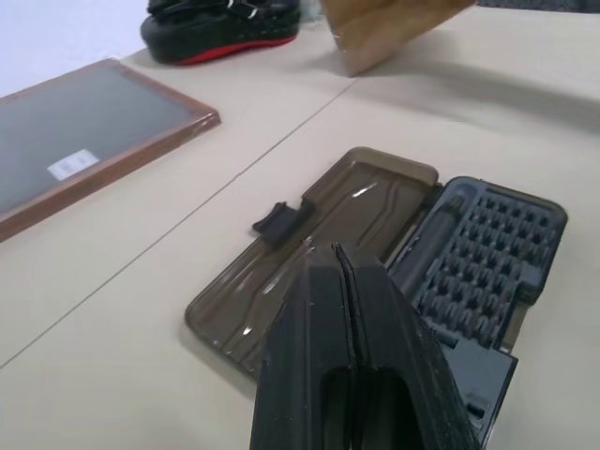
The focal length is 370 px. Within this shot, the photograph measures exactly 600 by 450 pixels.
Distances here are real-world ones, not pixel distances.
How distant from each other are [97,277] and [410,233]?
217 mm

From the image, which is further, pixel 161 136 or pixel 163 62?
pixel 163 62

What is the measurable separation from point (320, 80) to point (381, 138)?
152 millimetres

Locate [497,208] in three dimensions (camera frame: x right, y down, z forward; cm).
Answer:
(13.1, -1.3, 24.2)

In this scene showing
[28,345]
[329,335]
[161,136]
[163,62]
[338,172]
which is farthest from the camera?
[163,62]

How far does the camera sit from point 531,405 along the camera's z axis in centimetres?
16.6

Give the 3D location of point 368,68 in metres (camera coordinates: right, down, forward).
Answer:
(0.086, -0.195, 0.449)

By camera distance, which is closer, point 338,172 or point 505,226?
point 505,226

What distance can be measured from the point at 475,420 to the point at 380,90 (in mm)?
349

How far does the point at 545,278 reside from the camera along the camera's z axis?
203 millimetres

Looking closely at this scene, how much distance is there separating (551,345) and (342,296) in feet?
0.566

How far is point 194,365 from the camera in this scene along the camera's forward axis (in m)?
0.202

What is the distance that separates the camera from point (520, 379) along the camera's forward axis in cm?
17.5

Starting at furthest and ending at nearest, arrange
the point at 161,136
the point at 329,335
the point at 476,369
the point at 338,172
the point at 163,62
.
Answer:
the point at 163,62, the point at 161,136, the point at 338,172, the point at 476,369, the point at 329,335

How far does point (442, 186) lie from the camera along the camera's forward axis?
0.927 ft

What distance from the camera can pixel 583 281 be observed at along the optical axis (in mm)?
208

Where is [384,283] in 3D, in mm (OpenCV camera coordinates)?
(17, 11, 72)

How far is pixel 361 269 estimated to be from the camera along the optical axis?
75mm

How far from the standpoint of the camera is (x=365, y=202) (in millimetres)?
275

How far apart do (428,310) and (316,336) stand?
5.97 inches

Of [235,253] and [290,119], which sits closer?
[235,253]

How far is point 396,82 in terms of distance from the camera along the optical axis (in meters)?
0.422
